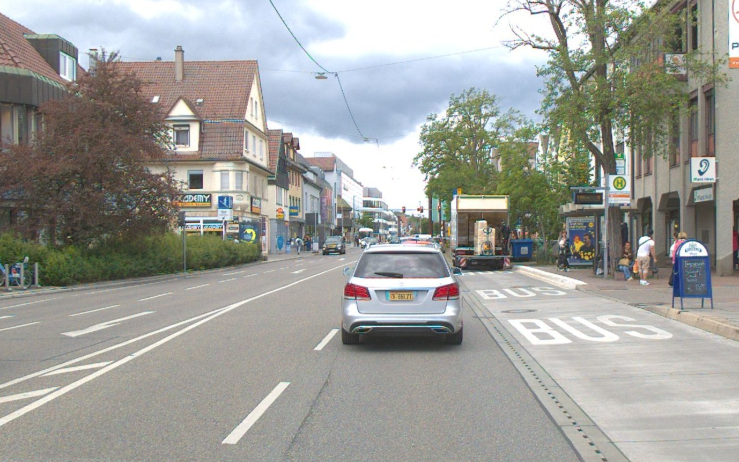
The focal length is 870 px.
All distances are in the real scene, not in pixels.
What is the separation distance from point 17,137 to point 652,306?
95.6 feet

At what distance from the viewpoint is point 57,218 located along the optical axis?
102 feet

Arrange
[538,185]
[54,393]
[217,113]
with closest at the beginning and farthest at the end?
[54,393], [538,185], [217,113]

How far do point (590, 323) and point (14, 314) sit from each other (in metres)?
12.7

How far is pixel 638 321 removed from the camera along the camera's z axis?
15.1 m

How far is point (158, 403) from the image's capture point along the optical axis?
8235 millimetres

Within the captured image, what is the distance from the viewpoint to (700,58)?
27.8 metres

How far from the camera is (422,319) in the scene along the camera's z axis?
11792 mm

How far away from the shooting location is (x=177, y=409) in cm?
791

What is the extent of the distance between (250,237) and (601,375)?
51.1 metres

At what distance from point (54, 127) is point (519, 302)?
20975 millimetres

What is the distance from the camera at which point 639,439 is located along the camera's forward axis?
21.7ft

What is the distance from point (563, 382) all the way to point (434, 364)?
199 cm

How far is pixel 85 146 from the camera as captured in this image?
33258 mm

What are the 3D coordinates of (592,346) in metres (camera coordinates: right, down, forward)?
(3.20, 1.59, 12.31)

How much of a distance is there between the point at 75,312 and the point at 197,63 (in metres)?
55.4

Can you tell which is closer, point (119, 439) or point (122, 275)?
point (119, 439)

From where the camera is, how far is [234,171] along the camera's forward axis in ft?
215

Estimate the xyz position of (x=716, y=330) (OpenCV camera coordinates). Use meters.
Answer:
(5.40, 1.47, 13.24)

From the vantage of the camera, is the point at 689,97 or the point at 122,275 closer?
the point at 689,97

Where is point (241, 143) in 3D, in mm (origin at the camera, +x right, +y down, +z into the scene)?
(-9717, -6317, 66235)

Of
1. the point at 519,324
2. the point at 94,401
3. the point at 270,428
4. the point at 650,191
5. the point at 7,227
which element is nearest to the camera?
the point at 270,428

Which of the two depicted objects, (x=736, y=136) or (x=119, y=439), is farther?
(x=736, y=136)
